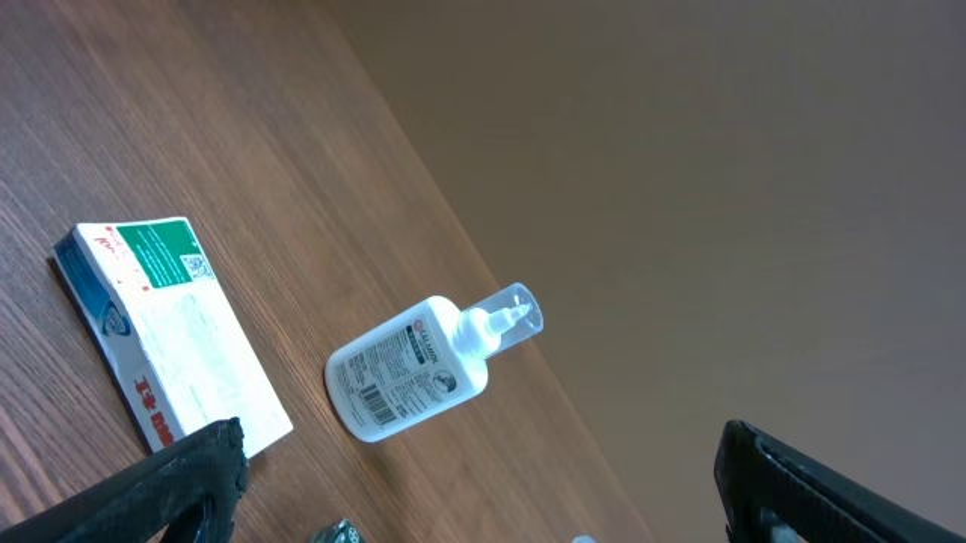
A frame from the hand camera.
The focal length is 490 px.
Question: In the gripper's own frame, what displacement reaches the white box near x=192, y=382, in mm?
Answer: Move 125 mm to the left, 62 mm down and 95 mm forward.

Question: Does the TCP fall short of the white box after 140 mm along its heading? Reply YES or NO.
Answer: NO

